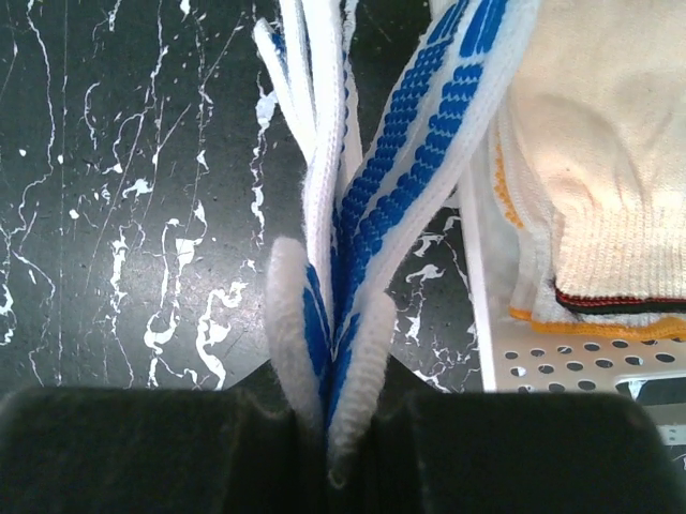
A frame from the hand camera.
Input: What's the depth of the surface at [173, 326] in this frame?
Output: 11.8 inches
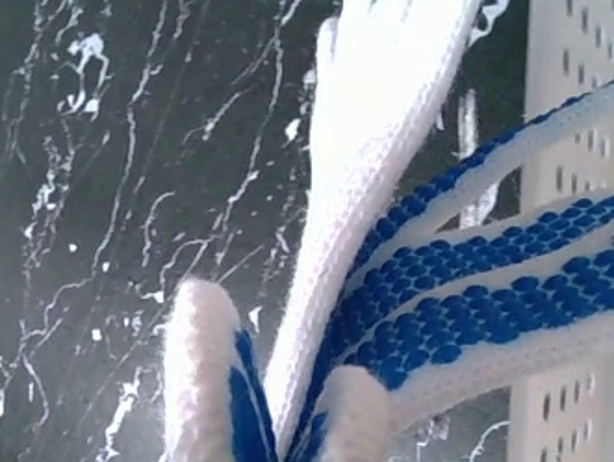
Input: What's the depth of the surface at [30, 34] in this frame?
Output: 16.2 inches
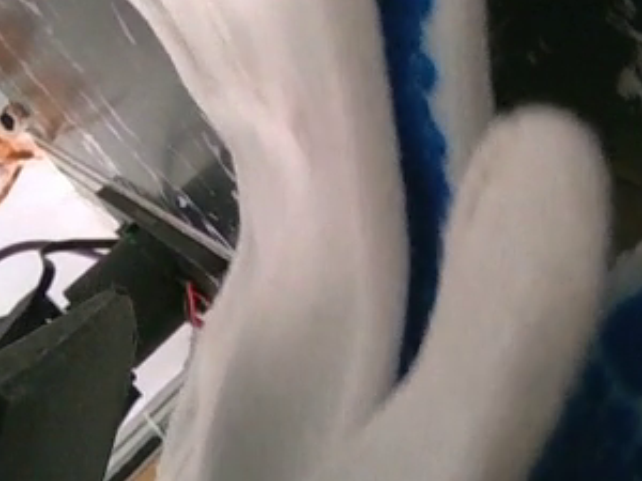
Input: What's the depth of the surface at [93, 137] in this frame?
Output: 18.1 inches
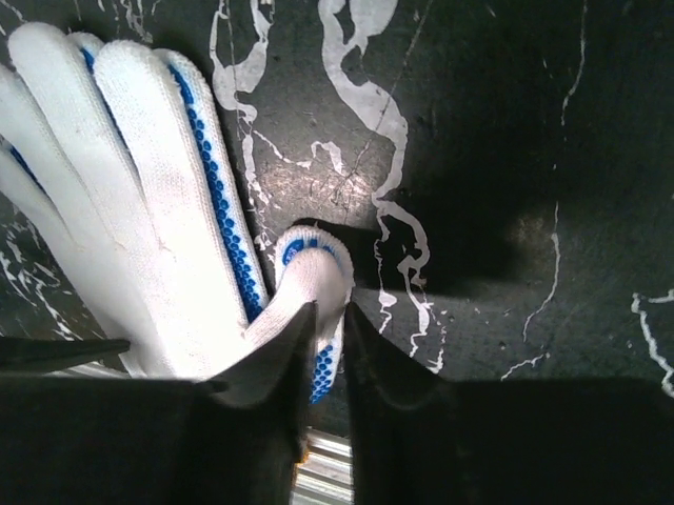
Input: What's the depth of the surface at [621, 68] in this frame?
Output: 3.8 inches
